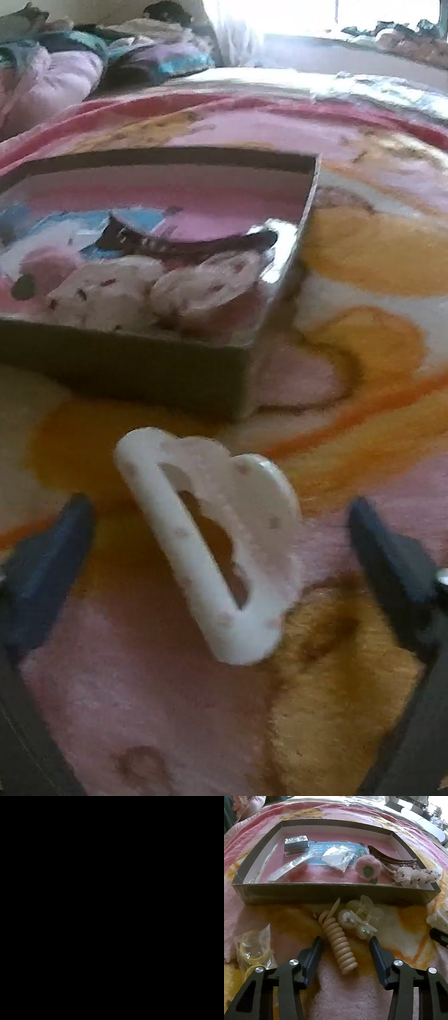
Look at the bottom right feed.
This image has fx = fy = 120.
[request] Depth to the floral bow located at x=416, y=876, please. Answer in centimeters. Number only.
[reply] 13.0
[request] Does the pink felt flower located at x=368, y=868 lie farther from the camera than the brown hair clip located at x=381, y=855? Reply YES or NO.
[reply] NO
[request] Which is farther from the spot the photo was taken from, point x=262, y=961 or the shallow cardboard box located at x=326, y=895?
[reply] shallow cardboard box located at x=326, y=895
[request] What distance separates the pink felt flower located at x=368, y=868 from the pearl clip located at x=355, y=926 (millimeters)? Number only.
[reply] 81
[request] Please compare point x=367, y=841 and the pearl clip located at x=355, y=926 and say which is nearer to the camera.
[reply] pearl clip located at x=355, y=926
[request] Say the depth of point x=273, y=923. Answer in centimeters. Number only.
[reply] 12.3
